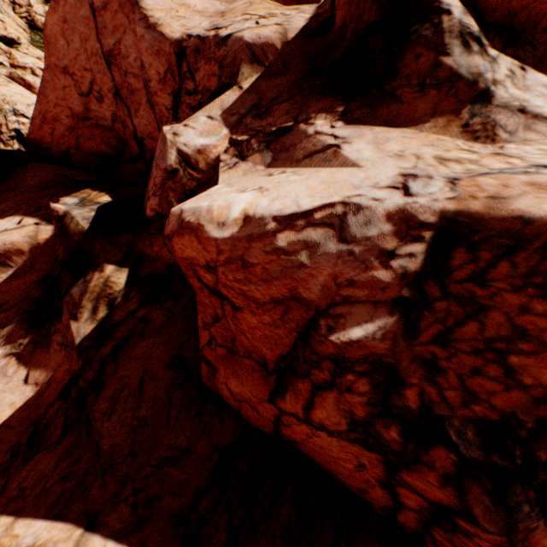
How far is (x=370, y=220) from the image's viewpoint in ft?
19.4

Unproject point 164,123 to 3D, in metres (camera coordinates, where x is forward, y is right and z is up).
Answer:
(16.16, -6.44, 8.86)

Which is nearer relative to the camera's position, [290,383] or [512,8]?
[290,383]

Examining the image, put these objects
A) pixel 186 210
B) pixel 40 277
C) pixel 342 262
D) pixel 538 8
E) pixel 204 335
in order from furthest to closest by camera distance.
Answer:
1. pixel 40 277
2. pixel 538 8
3. pixel 204 335
4. pixel 186 210
5. pixel 342 262

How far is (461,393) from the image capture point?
4.86m

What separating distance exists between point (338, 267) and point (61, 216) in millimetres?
12563

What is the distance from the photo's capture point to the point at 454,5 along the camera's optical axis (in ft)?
32.1

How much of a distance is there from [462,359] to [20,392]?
13.6 metres

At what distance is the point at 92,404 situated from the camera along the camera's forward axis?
8.66 metres

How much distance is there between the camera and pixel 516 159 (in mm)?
6566

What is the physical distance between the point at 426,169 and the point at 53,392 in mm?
13513

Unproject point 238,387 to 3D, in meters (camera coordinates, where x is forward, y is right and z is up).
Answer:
(8.04, -1.04, -3.35)

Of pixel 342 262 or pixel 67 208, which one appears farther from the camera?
pixel 67 208

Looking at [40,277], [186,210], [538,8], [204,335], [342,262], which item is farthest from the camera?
[40,277]

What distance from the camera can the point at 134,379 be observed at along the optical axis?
9.15m

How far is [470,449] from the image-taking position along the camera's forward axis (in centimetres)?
469

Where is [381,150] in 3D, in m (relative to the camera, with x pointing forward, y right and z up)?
(8.15, 3.22, 3.65)

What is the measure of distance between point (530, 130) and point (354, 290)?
23.5 feet

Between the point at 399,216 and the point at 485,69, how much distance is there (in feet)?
23.6

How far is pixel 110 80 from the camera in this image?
17.8 meters

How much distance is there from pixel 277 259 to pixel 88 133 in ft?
70.5

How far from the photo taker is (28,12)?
31.9 m

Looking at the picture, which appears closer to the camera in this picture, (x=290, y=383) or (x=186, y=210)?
(x=290, y=383)
